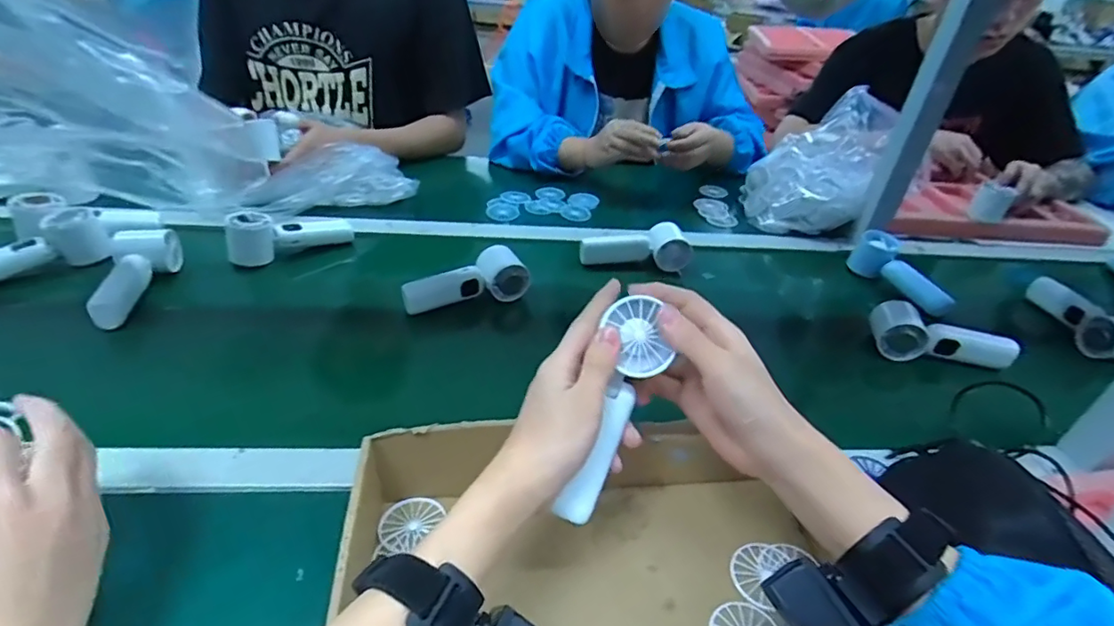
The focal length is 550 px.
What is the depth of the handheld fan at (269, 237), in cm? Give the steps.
Edges: (224, 236), (354, 236)
Real size ~ 17.7 cm
Apparent size = 354 - 224 = 130 px
Depth = focal length * real size / apparent size = 550 * 17.7 / 130 = 74.9 cm
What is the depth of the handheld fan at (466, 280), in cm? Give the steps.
Edges: (401, 289), (529, 271)
Real size ~ 16.1 cm
Apparent size = sqrt((529 - 401)**2 + (289 - 271)**2) = 129 px
Depth = focal length * real size / apparent size = 550 * 16.1 / 129 = 68.6 cm
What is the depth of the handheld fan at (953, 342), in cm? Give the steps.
Edges: (871, 332), (1019, 344)
Real size ~ 17.5 cm
Apparent size = sqrt((1019 - 871)**2 + (344 - 332)**2) = 148 px
Depth = focal length * real size / apparent size = 550 * 17.5 / 148 = 65.0 cm
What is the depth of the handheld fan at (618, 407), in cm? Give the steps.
Edges: (644, 295), (584, 524)
Real size ~ 15.8 cm
Apparent size = sqrt((644 - 584)**2 + (524 - 295)**2) = 237 px
Depth = focal length * real size / apparent size = 550 * 15.8 / 237 = 36.7 cm
